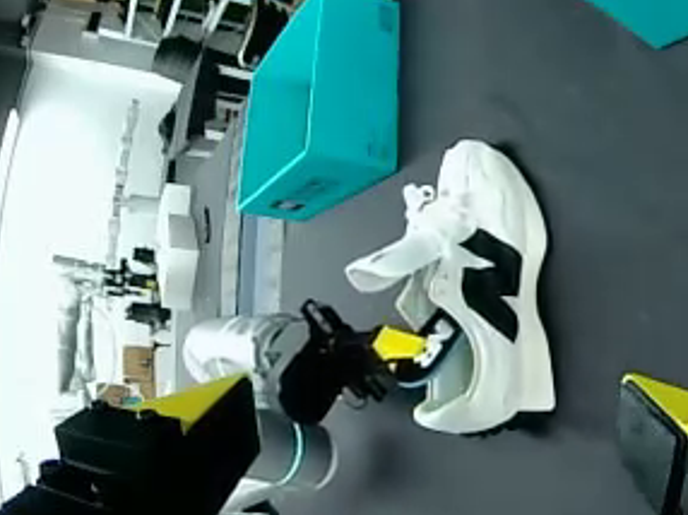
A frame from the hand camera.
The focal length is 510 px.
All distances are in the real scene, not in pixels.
the point at (172, 85)–the point at (287, 431) distance	4.78 meters
the point at (234, 1)–the point at (467, 73) distance	4.09 meters
the point at (18, 318)-to-point at (172, 85) depth gap	0.70 meters
nearest pick (the point at (234, 1), the point at (645, 196))	the point at (645, 196)
the point at (18, 318) → the point at (159, 51) length	2.81 meters
